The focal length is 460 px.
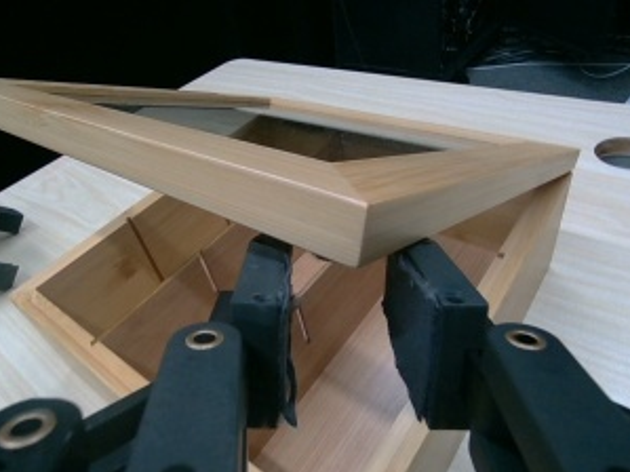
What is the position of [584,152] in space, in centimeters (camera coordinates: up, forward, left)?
(7.0, 38.8, -22.5)

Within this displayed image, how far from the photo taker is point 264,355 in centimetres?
7.5

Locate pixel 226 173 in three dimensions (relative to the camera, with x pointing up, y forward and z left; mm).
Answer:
(13, 94, 18)

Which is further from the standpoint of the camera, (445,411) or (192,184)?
(192,184)

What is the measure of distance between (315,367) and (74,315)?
0.495ft

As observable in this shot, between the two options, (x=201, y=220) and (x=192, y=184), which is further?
(x=201, y=220)

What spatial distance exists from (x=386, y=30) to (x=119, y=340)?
173.3 centimetres

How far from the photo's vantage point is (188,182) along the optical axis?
10.5 centimetres

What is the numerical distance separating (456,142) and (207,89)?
1.481 ft

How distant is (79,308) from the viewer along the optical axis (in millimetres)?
277

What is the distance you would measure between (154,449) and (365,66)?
1.943 meters

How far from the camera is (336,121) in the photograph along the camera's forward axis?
32.9cm

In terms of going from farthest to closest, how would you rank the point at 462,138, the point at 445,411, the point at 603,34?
the point at 603,34 > the point at 462,138 > the point at 445,411

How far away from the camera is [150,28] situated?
123.5 centimetres

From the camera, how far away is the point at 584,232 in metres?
0.320

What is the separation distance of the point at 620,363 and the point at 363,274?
14.3 centimetres

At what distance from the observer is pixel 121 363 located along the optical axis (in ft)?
0.668

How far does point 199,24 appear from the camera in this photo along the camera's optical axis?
1.369m

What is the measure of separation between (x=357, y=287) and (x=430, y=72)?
168.1 cm

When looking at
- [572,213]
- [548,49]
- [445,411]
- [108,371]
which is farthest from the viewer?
[548,49]

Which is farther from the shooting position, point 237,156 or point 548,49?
point 548,49

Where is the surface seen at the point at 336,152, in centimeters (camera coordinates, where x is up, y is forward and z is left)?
(5.6, 30.8, -1.4)

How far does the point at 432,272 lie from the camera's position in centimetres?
8.2
